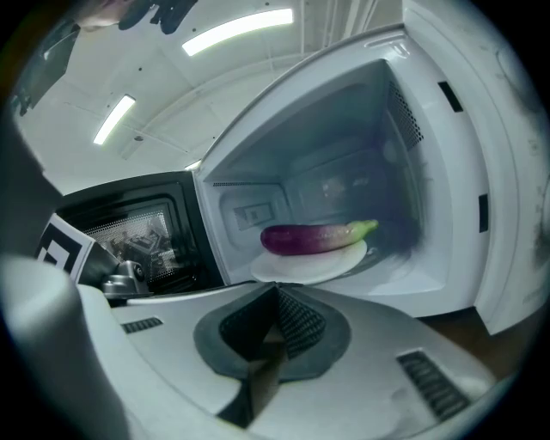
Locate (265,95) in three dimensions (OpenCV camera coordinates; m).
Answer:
(-0.011, -0.120, 0.101)

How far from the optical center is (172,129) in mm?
2248

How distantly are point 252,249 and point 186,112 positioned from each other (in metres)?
3.428

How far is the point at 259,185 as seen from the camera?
1.048ft

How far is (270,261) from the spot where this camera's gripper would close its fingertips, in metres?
0.062

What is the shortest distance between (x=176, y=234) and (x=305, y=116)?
0.247m

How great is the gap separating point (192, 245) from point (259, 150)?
7.25 inches

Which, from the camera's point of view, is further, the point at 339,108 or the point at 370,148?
the point at 370,148

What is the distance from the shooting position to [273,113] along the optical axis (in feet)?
0.337

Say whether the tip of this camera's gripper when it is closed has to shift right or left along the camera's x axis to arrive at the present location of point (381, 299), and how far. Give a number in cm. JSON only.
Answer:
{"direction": "right", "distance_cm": 9.6}

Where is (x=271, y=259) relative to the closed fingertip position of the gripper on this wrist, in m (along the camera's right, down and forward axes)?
(0.002, 0.005, 0.067)

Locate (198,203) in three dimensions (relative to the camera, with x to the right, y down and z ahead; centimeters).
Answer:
(-13.5, -2.4, 20.7)

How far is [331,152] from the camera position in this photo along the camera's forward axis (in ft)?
0.865

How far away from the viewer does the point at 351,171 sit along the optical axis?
28.2 cm

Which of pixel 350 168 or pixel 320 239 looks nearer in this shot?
pixel 320 239

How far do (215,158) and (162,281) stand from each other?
0.212m

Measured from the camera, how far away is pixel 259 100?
0.347ft

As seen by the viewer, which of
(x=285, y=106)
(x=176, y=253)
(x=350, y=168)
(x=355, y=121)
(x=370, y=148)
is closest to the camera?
(x=285, y=106)

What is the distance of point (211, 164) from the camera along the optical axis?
0.179m

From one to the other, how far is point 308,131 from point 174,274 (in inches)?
11.62

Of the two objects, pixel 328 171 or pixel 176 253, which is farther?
pixel 328 171

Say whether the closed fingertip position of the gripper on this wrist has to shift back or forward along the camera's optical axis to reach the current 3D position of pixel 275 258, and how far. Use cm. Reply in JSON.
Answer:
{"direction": "forward", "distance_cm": 6.6}

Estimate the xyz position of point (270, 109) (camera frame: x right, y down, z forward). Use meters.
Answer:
(-0.005, -0.102, 0.103)

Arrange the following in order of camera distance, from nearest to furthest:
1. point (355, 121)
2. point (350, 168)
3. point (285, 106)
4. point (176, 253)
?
1. point (285, 106)
2. point (355, 121)
3. point (176, 253)
4. point (350, 168)

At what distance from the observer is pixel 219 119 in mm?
2600

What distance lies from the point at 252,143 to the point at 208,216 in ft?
0.465

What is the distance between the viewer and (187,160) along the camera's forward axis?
10.759 feet
